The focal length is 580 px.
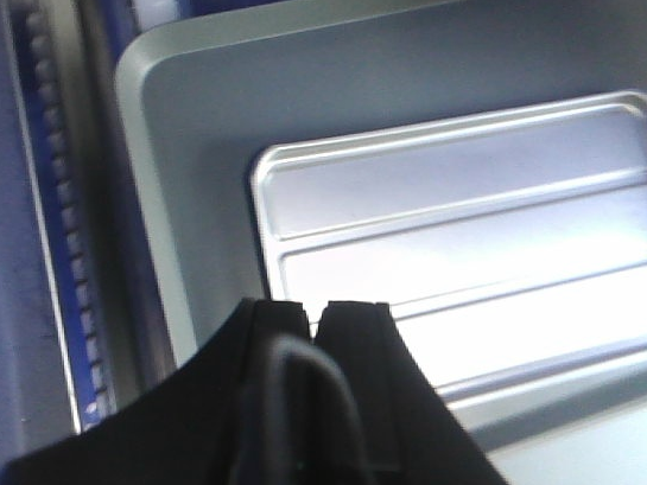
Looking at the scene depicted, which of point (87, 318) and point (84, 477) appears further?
point (87, 318)

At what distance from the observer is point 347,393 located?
0.275ft

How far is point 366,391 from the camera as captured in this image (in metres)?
0.084

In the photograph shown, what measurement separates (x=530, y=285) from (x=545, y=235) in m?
0.030

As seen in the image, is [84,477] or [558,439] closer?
[84,477]

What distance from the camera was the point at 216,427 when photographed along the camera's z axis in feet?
0.229

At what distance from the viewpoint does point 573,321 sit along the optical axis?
1.022ft

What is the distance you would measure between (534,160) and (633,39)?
0.104m

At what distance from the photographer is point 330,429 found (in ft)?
0.256

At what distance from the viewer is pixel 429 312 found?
29.8 cm

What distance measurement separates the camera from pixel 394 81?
0.321 m

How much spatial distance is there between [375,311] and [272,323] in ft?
0.061

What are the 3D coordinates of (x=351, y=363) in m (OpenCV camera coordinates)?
(0.004, 0.018, 0.090)

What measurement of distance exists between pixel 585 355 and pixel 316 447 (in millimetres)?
270

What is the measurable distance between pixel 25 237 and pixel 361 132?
0.171 metres

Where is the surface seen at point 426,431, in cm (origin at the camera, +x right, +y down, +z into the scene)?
(1.3, 2.4, 7.6)

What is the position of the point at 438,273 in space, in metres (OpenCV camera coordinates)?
(0.059, 0.016, 0.304)

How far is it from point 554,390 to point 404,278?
0.306 ft

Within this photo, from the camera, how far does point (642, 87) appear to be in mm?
348

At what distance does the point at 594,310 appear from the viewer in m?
0.315
